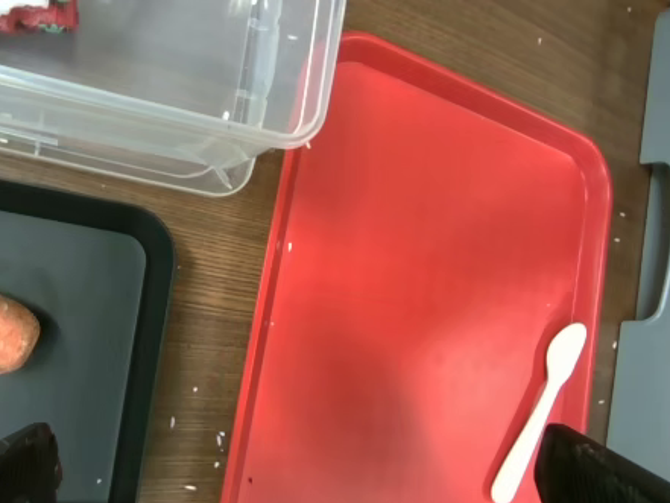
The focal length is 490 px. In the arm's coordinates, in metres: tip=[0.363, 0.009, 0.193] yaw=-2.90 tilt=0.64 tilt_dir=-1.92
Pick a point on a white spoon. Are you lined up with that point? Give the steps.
White spoon: at (540, 411)
Where the gripper would land if it went straight down: (162, 350)
Error right in the image ≈ 0.293 m
Error up in the image ≈ -0.055 m
Image right, in the arm's axes = (cos(yaw), sin(yaw)) = (cos(-2.90), sin(-2.90)) = (-0.971, -0.239)
Image up, in the arm's axes = (-sin(yaw), cos(yaw)) = (0.239, -0.971)
Move = error right × image right + error up × image up = 0.293 × (-0.971, -0.239) + (-0.055) × (0.239, -0.971) = (-0.298, -0.017) m
Target = tip + move = (0.363, 0.009) + (-0.298, -0.017) = (0.065, -0.008) m
Distance to move = √((-0.298)² + (-0.017)²) = 0.298 m
Lined up (within 0.02 m)? 0.298 ≥ 0.02, so no
